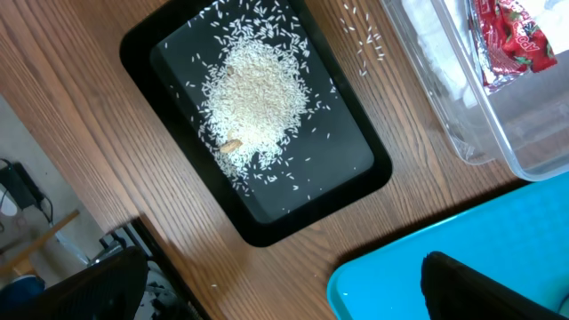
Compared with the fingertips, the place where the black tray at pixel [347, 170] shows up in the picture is higher.
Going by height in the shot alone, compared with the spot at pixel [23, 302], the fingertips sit higher.
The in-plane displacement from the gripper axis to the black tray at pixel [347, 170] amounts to 73mm to the right and 89mm down.
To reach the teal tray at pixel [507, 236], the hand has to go right.
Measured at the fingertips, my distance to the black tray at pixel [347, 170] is 262mm.
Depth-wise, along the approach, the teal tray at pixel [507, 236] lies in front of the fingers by 205mm.
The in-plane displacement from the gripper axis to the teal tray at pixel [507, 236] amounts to 273mm to the right and 166mm down.
